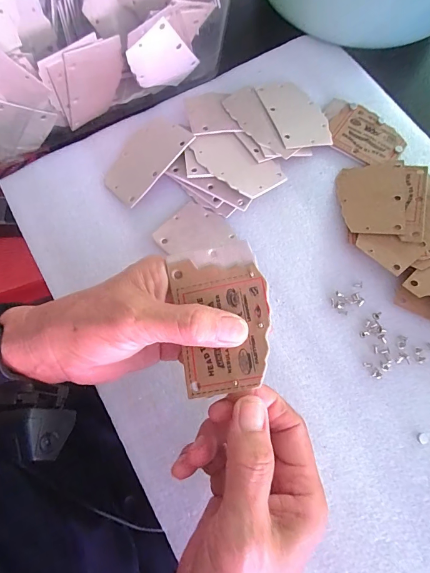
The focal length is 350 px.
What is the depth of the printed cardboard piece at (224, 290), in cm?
20.2
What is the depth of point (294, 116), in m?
0.33
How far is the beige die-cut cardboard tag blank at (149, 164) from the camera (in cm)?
32.1
